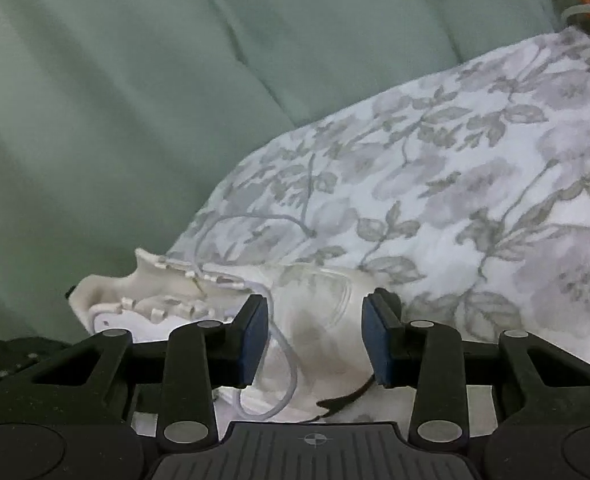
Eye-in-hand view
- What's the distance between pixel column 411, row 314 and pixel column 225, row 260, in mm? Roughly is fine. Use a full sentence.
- Measured in 3D, the distance from pixel column 411, row 314 to pixel column 225, row 260 is 265 mm.
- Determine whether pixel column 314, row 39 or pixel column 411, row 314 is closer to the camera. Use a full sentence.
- Comparing pixel column 314, row 39 and pixel column 411, row 314, the smaller distance from the camera belongs to pixel column 411, row 314.
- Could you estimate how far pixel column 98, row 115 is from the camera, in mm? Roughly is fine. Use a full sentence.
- Pixel column 98, row 115 appears at a camera distance of 582 mm.
